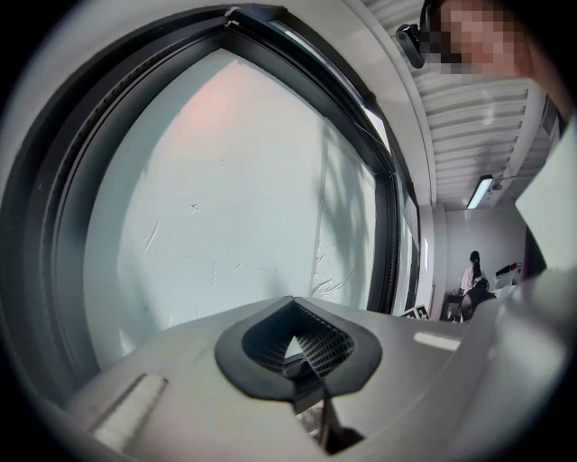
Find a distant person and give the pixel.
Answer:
(472,272)

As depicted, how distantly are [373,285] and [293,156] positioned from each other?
0.566m

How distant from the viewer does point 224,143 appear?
194mm

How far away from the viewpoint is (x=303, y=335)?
0.292 ft

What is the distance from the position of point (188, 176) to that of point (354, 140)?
1.828 ft

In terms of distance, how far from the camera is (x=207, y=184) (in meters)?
0.180

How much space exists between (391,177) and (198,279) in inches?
31.24

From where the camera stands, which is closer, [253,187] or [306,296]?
[253,187]

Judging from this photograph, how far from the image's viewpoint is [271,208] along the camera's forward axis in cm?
24.6

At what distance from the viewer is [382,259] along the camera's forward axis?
19.52 inches

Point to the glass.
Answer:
(235, 207)

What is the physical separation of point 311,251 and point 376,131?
511mm

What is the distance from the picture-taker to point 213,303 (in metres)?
0.175

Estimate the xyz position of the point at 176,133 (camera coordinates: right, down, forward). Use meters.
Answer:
(-0.171, -0.146, 0.146)

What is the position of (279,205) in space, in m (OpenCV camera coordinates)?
(-0.019, -0.047, 0.255)

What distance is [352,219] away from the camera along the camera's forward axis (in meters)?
0.426

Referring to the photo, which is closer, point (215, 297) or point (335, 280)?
point (215, 297)

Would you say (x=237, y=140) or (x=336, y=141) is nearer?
(x=237, y=140)

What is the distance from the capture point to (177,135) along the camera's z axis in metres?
0.147
